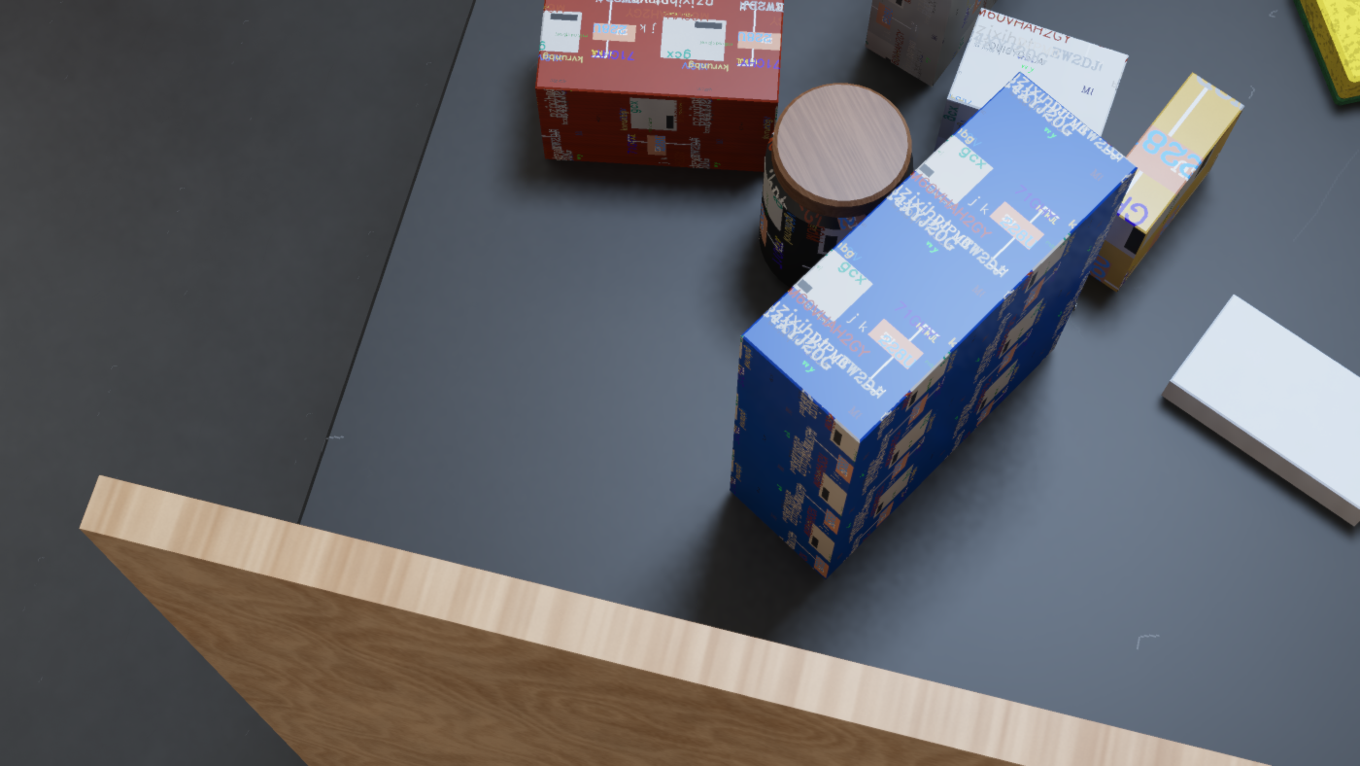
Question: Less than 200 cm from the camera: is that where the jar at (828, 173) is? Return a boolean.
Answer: true

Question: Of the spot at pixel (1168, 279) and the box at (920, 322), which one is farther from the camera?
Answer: spot at pixel (1168, 279)

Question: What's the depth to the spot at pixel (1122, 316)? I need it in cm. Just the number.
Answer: 96.8

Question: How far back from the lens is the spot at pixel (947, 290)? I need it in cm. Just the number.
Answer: 76.5

